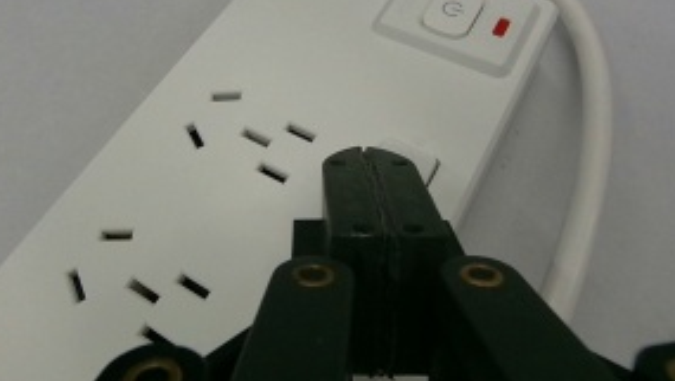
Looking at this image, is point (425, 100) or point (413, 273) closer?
point (413, 273)

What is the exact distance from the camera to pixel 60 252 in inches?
4.51

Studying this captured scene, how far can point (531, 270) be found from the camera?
132mm

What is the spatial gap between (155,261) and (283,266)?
5.1 centimetres

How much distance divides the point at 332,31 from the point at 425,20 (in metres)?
0.025

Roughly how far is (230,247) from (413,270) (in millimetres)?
50

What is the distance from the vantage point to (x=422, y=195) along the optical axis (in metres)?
0.086

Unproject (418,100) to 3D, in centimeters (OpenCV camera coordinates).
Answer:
(2.0, -2.3, 12.8)

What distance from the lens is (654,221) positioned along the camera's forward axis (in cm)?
13.7

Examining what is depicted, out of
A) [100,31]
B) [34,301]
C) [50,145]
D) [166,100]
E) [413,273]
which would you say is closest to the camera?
[413,273]

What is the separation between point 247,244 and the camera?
0.371 feet

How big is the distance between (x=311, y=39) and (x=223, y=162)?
43 millimetres

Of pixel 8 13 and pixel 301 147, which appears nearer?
pixel 301 147

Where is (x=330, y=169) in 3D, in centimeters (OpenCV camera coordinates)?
(-0.1, -0.4, 10.0)

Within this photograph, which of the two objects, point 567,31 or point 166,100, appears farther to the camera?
point 567,31

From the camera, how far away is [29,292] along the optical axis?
4.35 inches

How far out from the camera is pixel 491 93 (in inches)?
5.04

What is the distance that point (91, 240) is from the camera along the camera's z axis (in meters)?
0.116

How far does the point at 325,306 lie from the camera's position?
0.065m

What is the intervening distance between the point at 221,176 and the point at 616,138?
4.36 inches

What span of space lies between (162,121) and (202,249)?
0.038 m

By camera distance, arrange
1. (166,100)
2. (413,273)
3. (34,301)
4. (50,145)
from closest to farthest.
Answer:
(413,273)
(34,301)
(166,100)
(50,145)

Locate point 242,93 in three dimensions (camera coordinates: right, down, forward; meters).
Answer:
(-0.025, -0.025, 0.132)
